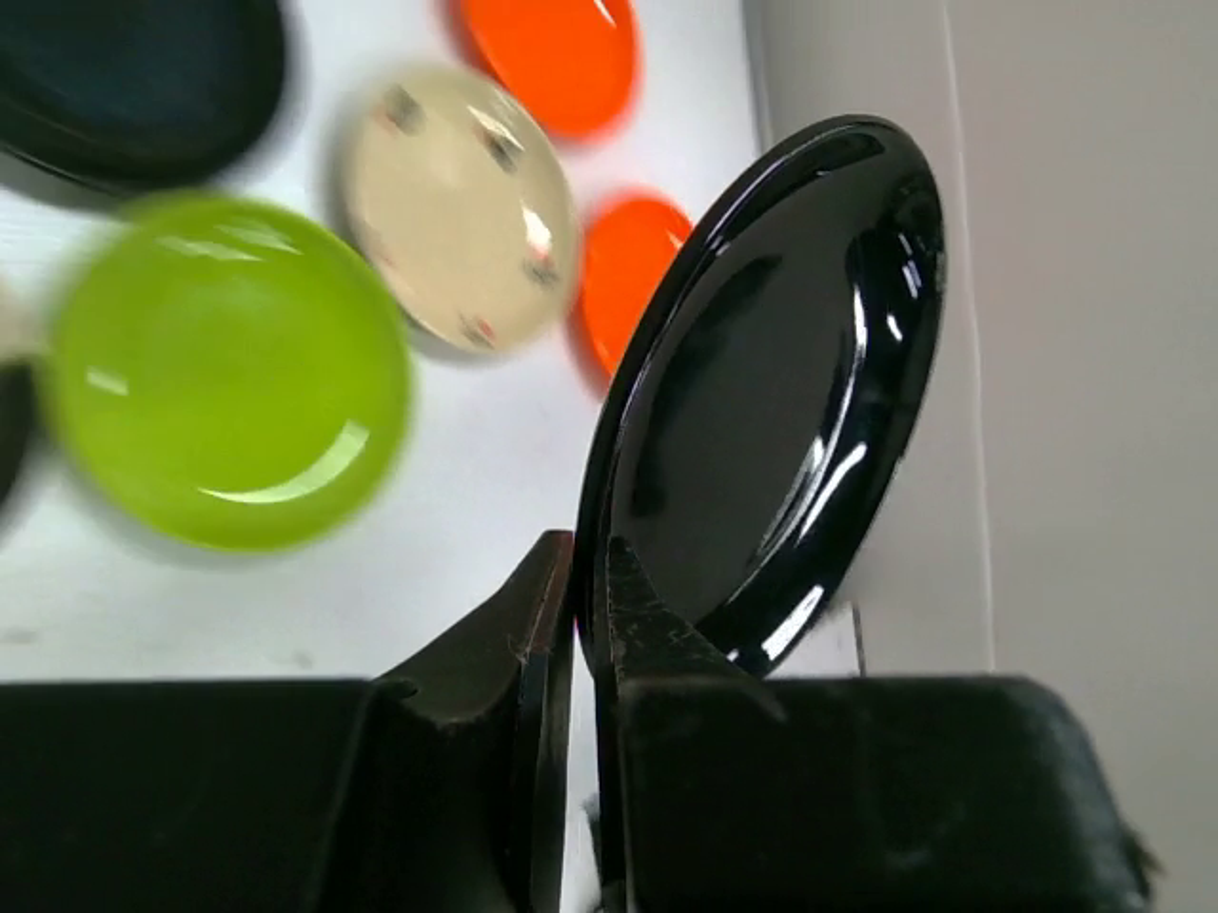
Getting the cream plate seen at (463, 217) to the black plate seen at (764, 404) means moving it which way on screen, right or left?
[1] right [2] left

[1]

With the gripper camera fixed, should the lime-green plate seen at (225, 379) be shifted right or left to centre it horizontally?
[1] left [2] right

[2]

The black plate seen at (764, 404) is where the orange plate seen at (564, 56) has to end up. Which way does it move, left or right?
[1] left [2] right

[2]

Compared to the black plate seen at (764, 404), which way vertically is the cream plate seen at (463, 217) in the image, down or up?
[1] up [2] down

[1]

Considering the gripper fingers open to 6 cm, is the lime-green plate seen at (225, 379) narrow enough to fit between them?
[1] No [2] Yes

[1]

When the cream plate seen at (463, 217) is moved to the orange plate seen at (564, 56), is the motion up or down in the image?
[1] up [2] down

[1]

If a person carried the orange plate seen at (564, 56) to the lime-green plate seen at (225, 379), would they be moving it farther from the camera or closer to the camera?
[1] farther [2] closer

[2]

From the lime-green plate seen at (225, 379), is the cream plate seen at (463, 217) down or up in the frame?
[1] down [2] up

[2]

